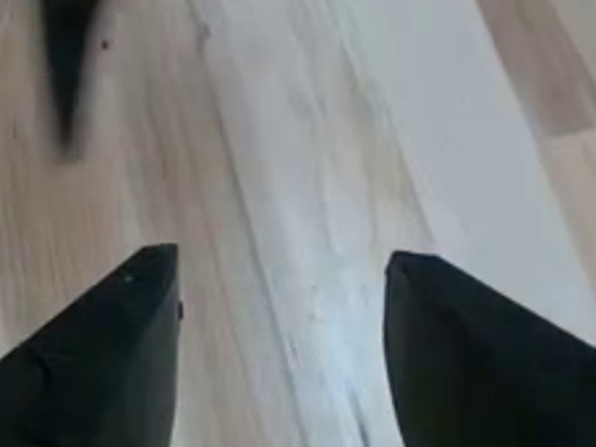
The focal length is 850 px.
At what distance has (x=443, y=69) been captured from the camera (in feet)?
0.953

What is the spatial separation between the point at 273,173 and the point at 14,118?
84 mm

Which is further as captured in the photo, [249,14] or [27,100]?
[249,14]

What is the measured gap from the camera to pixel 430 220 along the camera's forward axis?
0.896ft

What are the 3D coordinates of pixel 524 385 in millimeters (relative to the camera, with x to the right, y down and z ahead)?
(18, 13, 73)

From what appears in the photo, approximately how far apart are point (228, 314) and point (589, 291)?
0.364 ft

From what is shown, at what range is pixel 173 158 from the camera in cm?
26.6

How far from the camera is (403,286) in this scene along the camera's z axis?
0.099 meters

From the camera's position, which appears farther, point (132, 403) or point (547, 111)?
point (547, 111)

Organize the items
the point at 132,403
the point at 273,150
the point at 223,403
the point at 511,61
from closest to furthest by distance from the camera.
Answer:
the point at 132,403
the point at 223,403
the point at 273,150
the point at 511,61

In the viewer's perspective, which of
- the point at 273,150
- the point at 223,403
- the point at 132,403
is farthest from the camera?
the point at 273,150

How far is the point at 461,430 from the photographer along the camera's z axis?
8.6cm

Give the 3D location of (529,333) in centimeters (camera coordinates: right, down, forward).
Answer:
(2.1, 1.0, 8.4)

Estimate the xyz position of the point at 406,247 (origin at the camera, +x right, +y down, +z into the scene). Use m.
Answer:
(0.033, 0.007, 0.270)

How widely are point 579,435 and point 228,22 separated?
0.237 meters

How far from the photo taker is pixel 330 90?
0.282m

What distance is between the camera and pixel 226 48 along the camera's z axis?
0.920 ft

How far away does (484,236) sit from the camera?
27.5 centimetres

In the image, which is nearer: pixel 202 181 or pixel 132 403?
pixel 132 403

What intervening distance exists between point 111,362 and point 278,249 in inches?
7.48

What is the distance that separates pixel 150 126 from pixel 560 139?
134 mm

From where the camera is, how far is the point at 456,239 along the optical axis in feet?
0.895

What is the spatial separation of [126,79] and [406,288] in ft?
0.637
